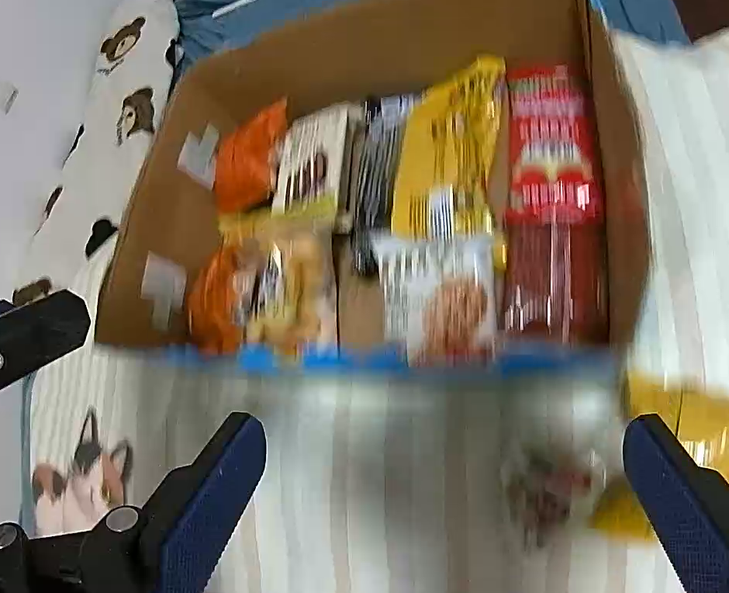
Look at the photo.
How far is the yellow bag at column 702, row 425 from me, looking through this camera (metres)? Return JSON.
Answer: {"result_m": 0.185}
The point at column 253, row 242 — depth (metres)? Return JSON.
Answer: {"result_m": 0.320}
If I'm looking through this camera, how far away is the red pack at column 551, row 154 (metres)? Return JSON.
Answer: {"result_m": 0.273}
